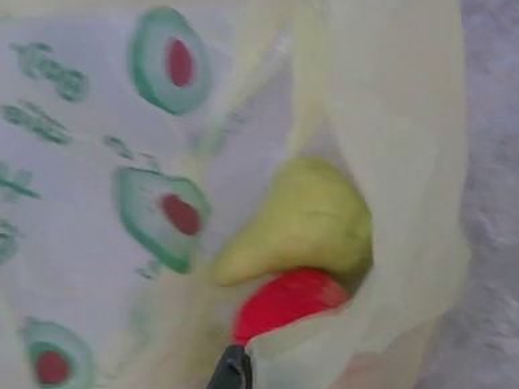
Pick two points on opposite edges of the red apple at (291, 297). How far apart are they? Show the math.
Real span ≈ 5.3 cm
Edges: (235, 321), (333, 280)
Span in the image = √((333 − 235)² + (321 − 280)²) = 106 px
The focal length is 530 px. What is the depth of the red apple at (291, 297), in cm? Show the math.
Distance = focal length × real span / span in the image = 530 × 5.3 / 106 = 26.5 cm
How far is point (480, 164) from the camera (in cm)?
27.8
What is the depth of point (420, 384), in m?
0.248
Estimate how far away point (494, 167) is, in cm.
27.2
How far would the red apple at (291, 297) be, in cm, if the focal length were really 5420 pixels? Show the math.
Distance = focal length × real span / span in the image = 5420 × 5.3 / 106 = 271.0 cm
